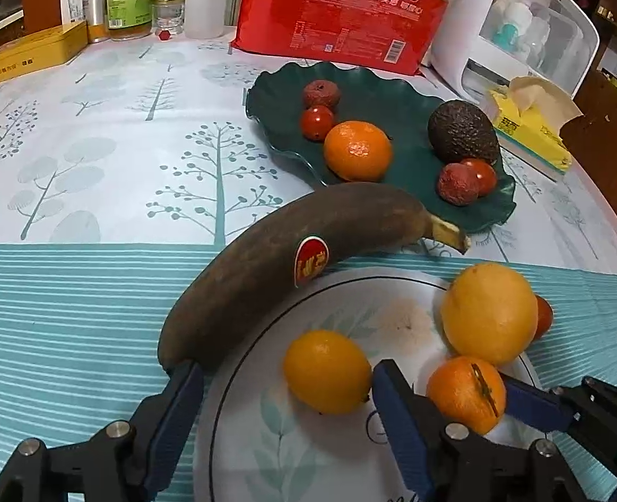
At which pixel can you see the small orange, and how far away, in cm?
(327, 371), 11.3 cm

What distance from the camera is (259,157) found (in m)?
0.223

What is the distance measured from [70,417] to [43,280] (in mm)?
76

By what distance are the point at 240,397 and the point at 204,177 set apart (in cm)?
13.8

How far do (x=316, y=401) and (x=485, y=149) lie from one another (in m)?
0.243

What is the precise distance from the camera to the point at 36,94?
0.247 m

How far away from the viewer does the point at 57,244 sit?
0.145m

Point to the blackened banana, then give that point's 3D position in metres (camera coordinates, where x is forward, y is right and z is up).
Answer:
(286,263), at (0.129, -0.009, -0.005)

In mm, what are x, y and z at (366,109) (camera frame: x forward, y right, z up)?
(297, 58, 139)

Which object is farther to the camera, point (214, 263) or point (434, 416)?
point (214, 263)

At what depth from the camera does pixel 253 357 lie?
0.445 ft

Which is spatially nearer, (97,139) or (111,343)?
(111,343)

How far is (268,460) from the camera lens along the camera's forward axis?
0.358 ft

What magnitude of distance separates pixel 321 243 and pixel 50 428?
5.69 inches

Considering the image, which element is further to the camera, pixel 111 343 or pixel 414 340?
pixel 414 340

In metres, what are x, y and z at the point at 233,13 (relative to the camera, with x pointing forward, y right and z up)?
(0.408, -0.108, 0.382)

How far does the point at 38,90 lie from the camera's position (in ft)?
0.830

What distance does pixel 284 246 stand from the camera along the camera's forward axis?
0.129 m

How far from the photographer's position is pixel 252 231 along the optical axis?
134 mm
